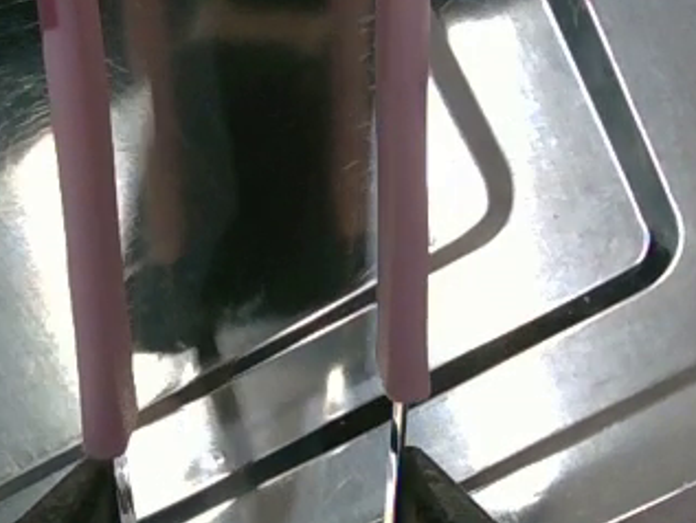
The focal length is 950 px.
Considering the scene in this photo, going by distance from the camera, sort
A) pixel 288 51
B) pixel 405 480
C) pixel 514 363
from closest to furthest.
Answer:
pixel 405 480 < pixel 288 51 < pixel 514 363

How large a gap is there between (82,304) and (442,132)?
0.212ft

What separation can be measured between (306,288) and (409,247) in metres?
0.026

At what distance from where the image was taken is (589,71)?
0.516ft

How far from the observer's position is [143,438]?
17.5cm

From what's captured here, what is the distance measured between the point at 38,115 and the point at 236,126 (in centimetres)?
3.2

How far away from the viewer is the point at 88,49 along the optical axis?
13.7 cm

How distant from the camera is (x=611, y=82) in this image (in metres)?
0.158

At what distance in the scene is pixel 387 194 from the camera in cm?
14.8

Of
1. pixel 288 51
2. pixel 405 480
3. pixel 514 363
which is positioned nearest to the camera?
pixel 405 480

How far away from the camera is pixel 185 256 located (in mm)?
164

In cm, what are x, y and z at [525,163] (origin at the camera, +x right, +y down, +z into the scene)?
(2.9, -1.6, 16.3)

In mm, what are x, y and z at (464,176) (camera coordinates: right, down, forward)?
(19, -14, 163)

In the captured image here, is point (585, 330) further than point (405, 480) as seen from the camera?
Yes

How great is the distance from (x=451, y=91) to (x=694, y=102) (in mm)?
40

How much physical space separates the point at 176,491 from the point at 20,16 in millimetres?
90

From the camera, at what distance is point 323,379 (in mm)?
173

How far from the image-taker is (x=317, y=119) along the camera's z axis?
0.158 m

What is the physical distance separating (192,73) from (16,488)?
86 mm

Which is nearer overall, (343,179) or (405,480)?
(405,480)

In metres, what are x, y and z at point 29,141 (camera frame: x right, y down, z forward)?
(-0.052, -0.019, 0.154)

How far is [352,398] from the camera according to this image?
0.175 meters
